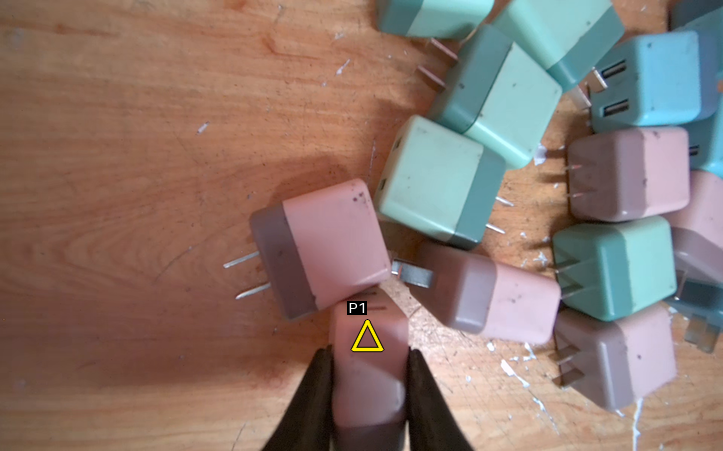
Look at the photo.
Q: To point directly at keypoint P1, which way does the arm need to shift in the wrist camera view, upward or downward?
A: Up
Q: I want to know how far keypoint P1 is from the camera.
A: Approximately 3 in
